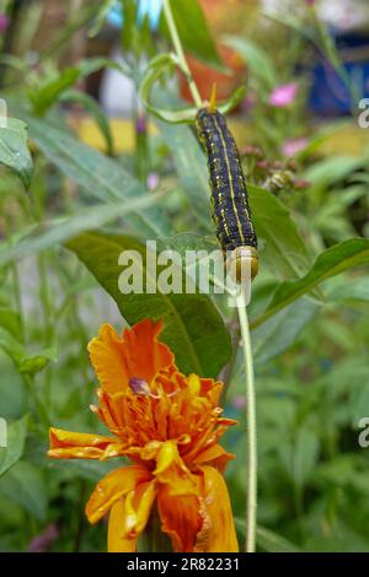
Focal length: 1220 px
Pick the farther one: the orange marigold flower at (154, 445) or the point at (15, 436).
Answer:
point at (15, 436)
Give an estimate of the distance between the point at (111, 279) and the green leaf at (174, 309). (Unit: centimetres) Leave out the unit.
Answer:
3.0
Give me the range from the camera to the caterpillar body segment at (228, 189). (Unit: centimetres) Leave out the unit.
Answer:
42.9
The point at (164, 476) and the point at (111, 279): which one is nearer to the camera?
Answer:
point at (164, 476)
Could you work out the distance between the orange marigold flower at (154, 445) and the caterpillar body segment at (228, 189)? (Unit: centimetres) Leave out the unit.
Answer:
9.8
